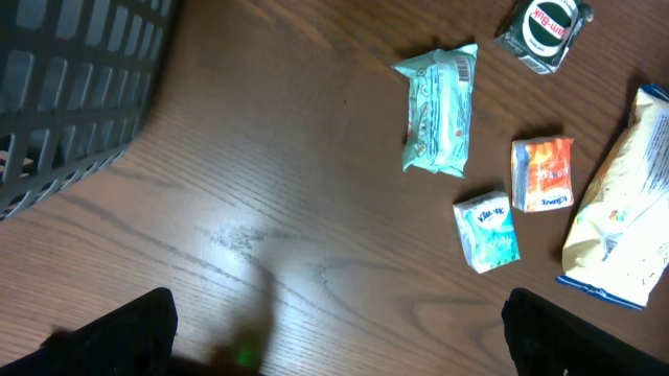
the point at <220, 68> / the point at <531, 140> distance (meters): 0.31
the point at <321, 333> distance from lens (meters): 0.39
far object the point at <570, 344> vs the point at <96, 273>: point at <96, 273>
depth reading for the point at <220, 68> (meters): 0.32
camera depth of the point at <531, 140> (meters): 0.34
